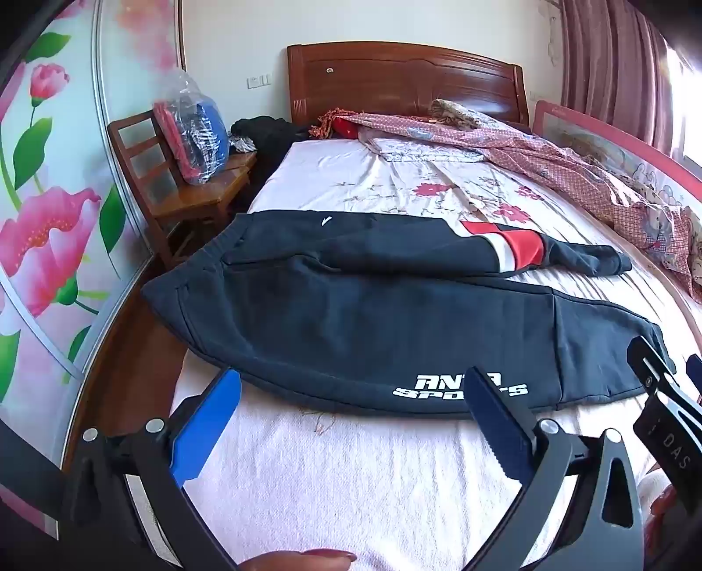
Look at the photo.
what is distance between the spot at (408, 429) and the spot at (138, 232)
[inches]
59.5 inches.

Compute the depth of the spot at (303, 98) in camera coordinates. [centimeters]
138.3 centimeters.

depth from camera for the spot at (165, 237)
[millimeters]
875 millimeters.

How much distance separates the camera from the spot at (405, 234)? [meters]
0.418 meters.

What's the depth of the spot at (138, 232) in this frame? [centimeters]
106.6 centimeters.

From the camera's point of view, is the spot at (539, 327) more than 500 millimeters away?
No.

